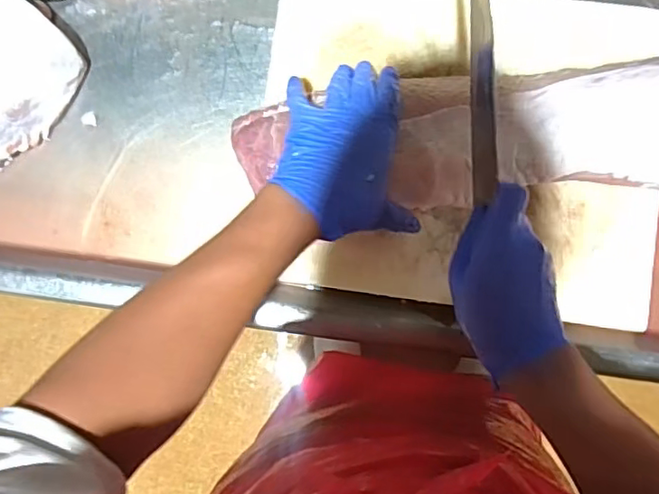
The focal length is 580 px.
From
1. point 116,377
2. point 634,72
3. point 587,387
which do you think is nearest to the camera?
point 116,377

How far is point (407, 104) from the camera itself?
19.83 inches

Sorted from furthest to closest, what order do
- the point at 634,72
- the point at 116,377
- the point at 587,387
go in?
the point at 634,72 → the point at 587,387 → the point at 116,377

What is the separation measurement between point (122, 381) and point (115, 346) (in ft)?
0.074

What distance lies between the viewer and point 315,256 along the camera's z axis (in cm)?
54.1

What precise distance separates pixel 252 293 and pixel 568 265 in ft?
1.036

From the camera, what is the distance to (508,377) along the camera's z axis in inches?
16.52

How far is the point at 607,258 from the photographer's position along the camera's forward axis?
0.543m

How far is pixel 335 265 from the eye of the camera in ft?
1.790

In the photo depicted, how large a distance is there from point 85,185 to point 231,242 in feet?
0.889

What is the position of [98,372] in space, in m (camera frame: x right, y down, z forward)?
(-0.131, 0.071, 0.331)

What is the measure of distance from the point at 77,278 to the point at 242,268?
0.249 m

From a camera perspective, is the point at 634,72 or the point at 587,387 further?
the point at 634,72

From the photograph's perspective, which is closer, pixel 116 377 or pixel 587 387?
pixel 116 377

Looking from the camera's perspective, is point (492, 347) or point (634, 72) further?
point (634, 72)

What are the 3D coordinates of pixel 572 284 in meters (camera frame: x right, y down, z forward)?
(0.224, 0.033, 0.541)

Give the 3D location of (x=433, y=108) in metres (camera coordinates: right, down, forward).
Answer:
(0.091, -0.122, 0.501)

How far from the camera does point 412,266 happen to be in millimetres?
548

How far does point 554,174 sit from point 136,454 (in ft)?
1.279

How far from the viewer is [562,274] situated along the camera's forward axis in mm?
542

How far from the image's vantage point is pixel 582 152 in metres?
0.492

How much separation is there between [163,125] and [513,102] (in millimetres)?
337

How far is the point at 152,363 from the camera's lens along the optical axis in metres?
0.340
